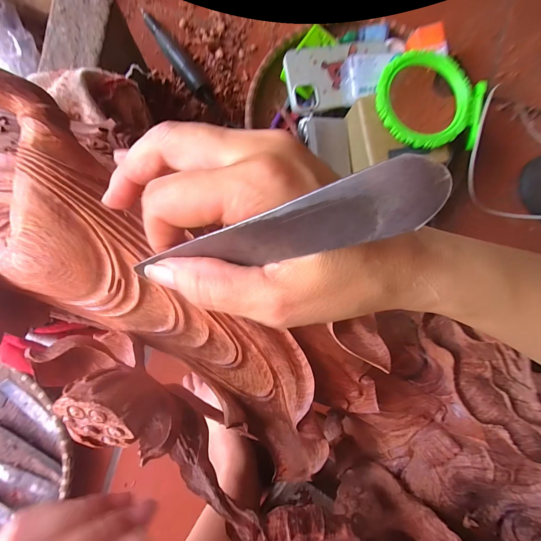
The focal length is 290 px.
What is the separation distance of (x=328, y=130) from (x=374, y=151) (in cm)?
8.9

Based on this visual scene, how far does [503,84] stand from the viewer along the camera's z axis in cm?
46.6

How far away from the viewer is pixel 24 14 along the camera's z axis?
1.133 feet

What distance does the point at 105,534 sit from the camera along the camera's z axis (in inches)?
5.42

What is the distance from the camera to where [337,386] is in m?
0.225

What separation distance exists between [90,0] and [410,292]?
424 mm

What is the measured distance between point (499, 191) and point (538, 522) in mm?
429

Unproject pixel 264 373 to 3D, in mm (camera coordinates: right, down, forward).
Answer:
(-4, 72, 204)

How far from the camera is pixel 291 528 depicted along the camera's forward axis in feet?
0.540

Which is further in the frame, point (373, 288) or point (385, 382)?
point (385, 382)

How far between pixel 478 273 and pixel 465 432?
17.7cm

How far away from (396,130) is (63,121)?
367 millimetres

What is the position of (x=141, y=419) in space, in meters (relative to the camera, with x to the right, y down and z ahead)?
(-0.069, 0.079, 0.156)

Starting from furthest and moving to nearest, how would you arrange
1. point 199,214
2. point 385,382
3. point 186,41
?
point 186,41 → point 385,382 → point 199,214

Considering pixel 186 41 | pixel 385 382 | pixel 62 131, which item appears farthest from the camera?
pixel 186 41

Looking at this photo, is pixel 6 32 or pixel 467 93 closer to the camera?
pixel 6 32

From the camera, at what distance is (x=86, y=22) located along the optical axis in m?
0.307

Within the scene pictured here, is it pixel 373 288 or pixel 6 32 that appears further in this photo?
pixel 6 32

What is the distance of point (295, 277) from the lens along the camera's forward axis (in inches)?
4.27

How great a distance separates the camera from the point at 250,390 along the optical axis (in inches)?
8.33

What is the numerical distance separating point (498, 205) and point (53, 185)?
56.6 centimetres

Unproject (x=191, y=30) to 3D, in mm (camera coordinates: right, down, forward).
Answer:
(-119, -360, 441)

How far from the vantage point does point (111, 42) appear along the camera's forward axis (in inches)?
12.73
